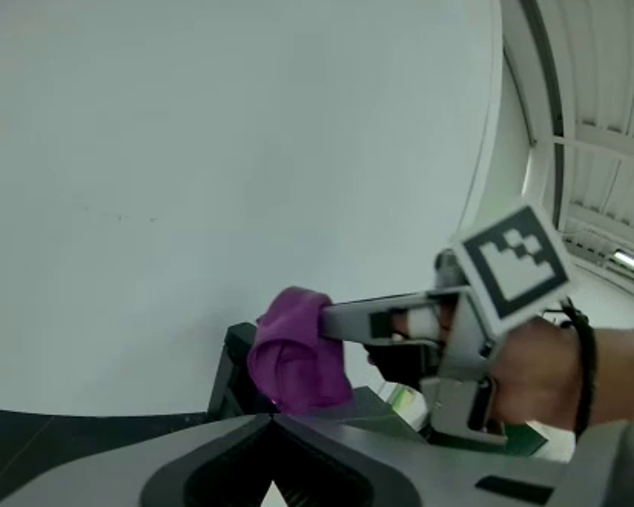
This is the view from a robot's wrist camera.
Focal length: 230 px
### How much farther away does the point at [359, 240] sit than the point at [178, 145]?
185 mm

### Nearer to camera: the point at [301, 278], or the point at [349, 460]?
the point at [349, 460]

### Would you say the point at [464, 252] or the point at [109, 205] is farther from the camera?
the point at [109, 205]

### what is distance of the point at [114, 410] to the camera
190 mm

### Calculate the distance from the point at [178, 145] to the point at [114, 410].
348 mm

